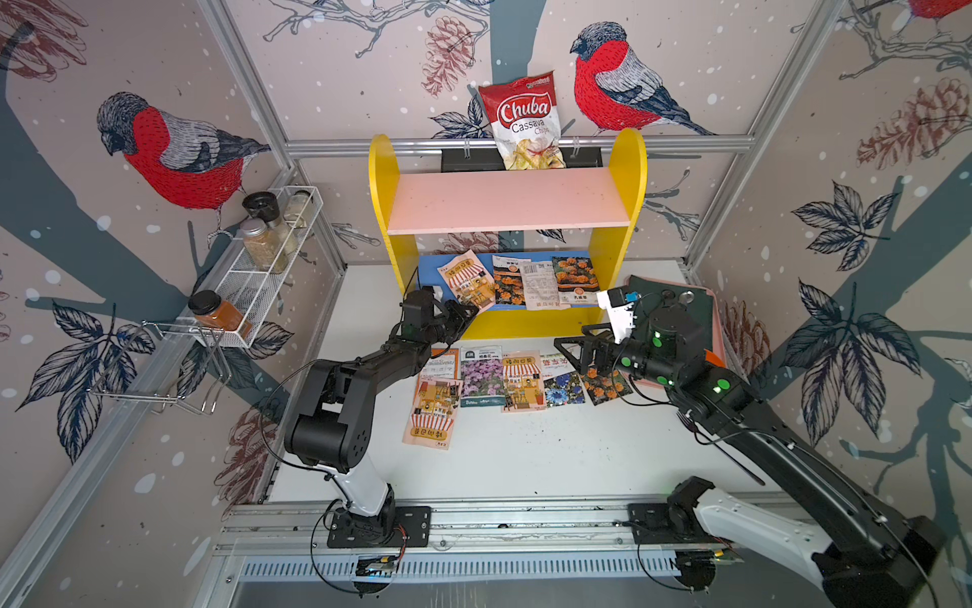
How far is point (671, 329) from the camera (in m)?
0.517
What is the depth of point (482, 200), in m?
0.795
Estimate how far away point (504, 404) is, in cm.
91.5
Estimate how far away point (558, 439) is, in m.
0.865
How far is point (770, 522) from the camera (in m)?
0.540
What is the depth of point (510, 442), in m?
0.863
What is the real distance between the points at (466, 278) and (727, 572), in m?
0.816
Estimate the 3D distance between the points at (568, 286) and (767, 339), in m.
0.520
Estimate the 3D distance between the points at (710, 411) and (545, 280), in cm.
54.9
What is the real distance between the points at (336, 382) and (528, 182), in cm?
60.9
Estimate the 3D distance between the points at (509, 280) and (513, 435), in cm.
38.6
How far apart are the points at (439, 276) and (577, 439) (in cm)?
52.6
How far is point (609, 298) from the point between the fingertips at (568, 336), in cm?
11.9
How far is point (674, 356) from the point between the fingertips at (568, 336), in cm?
20.4
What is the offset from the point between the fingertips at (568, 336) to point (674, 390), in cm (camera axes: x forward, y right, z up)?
-17.1, 11.8, -5.7
